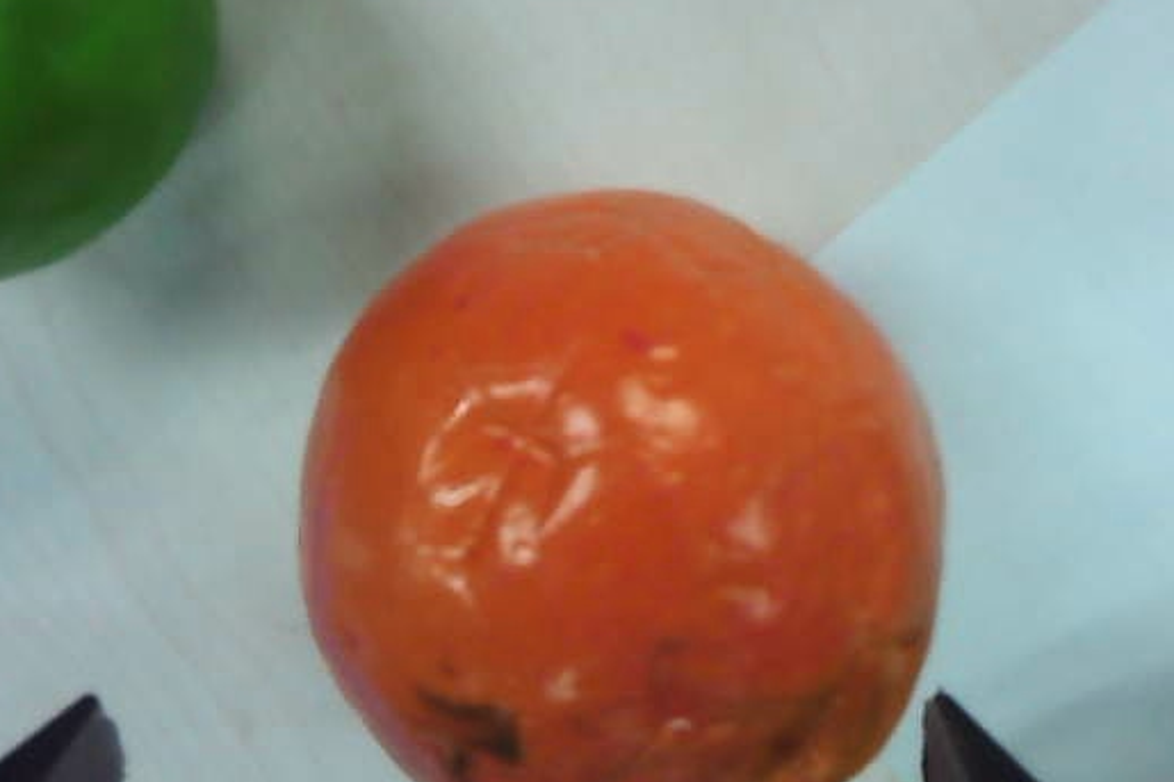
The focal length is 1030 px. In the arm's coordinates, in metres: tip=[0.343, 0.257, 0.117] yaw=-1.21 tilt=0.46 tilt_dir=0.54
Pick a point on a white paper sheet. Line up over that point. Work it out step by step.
White paper sheet: at (1097, 279)
Where the gripper would land: (534, 661)
Gap right in the picture: about 0.075 m
Gap up in the picture: about 0.036 m
Picture right, in the arm's axes = (cos(yaw), sin(yaw)) = (cos(-1.21), sin(-1.21)) = (0.353, -0.936)
Picture up, in the arm's axes = (-sin(yaw), cos(yaw)) = (0.936, 0.353)
Move = gap right * picture right + gap up * picture up = 0.075 * (0.353, -0.936) + 0.036 * (0.936, 0.353) = (0.060, -0.057) m
Target = tip + move = (0.343, 0.257) + (0.060, -0.057) = (0.403, 0.200) m
Length of the move = sqrt(0.060^2 + (-0.057)^2) = 0.083 m
Lined up before the move (within 0.02 m)? 0.083 >= 0.02, so no
